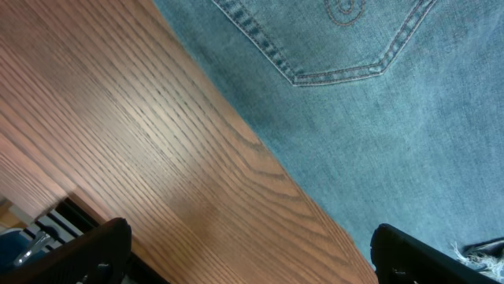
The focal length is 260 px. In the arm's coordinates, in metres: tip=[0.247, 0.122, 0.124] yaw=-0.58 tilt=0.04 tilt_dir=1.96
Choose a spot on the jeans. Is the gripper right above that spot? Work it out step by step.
Jeans: pixel (359, 80)
Going straight down, the gripper lands at: (257, 115)
Gap right in the picture ≈ 0.080 m
Gap up in the picture ≈ 0.031 m
Picture right, in the arm's axes = (cos(yaw), sin(yaw)) = (cos(-0.58), sin(-0.58)) = (0.836, -0.548)
Picture up, in the arm's axes = (-sin(yaw), cos(yaw)) = (0.548, 0.836)
Move = gap right · picture right + gap up · picture up = 0.080 · (0.836, -0.548) + 0.031 · (0.548, 0.836) = (0.084, -0.018) m
New position = tip + move = (0.247, 0.122) + (0.084, -0.018) = (0.331, 0.104) m
Distance to move = √(0.084² + (-0.018)²) = 0.086 m
Lined up (within 0.02 m)? 0.086 ≥ 0.02, so no
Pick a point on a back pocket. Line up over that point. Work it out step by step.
Back pocket: pixel (331, 42)
Going straight down, the gripper lands at: (257, 115)
Gap right in the picture ≈ 0.055 m
Gap up in the picture ≈ 0.059 m
Picture right, in the arm's axes = (cos(yaw), sin(yaw)) = (cos(-0.58), sin(-0.58)) = (0.836, -0.548)
Picture up, in the arm's axes = (-sin(yaw), cos(yaw)) = (0.548, 0.836)
Move = gap right · picture right + gap up · picture up = 0.055 · (0.836, -0.548) + 0.059 · (0.548, 0.836) = (0.078, 0.019) m
New position = tip + move = (0.247, 0.122) + (0.078, 0.019) = (0.325, 0.141) m
Distance to move = √(0.078² + 0.019²) = 0.080 m
Lined up before moving (within 0.02 m)? 0.080 ≥ 0.02, so no
